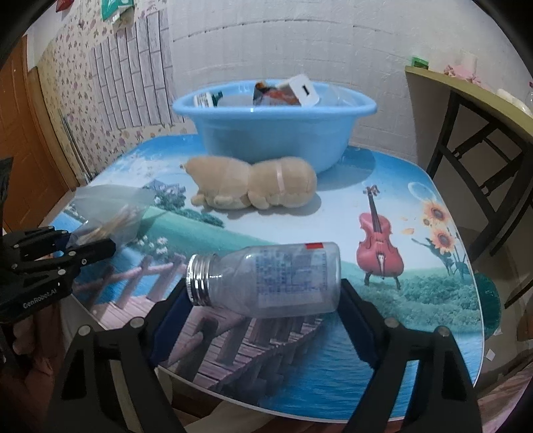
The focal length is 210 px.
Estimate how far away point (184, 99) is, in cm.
21.6
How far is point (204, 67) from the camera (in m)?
0.600
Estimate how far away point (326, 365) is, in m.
0.099
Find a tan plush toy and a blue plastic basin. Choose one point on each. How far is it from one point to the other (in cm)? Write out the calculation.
Tan plush toy: at (228, 182), depth ≈ 16.7 cm
Blue plastic basin: at (250, 134), depth ≈ 16.5 cm
Offset across the image ≈ 4.7 cm
Depth offset = 16.7 − 16.5 = 0.2 cm
Distance = √(offset across the image² + depth offset²) = √(4.7² + 0.2²) = 4.7 cm
